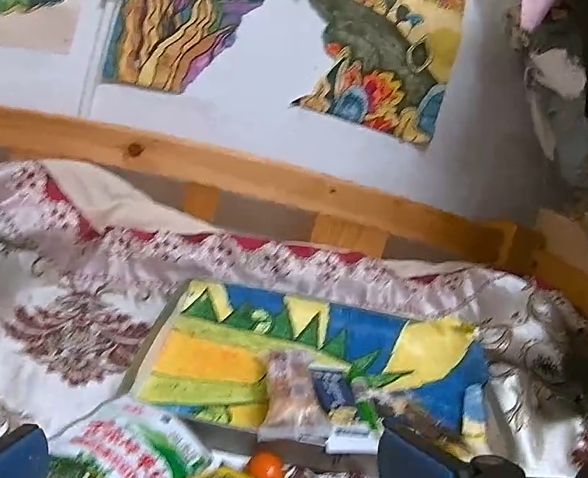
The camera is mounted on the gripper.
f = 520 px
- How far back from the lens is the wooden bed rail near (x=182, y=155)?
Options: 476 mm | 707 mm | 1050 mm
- 707 mm
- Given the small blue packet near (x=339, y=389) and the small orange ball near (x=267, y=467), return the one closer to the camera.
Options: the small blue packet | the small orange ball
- the small orange ball
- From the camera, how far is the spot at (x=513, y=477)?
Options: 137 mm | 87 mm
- 87 mm
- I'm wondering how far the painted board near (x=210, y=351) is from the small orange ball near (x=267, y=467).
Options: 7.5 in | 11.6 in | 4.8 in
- 7.5 in
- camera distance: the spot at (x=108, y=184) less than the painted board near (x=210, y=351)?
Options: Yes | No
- No
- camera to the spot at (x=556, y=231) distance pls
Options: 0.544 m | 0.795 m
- 0.795 m
